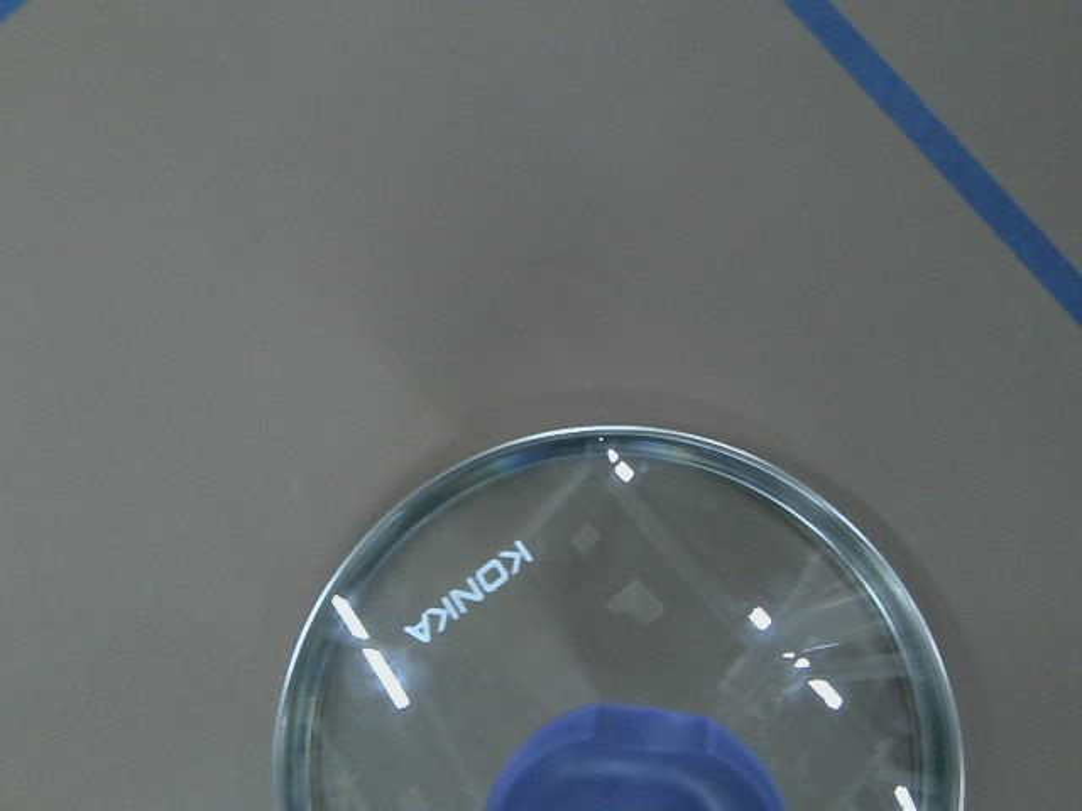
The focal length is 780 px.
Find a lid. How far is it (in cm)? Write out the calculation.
Pixel: (633, 609)
Endpoints: (310, 619), (920, 619)
Apparent span = 920 - 310 = 610 px
Actual span ~ 16.3 cm
Distance = focal length * actual span / apparent span = 780 * 16.3 / 610 = 20.8 cm
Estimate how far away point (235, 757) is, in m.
0.213
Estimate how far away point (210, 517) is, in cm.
21.7
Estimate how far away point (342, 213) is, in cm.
22.1
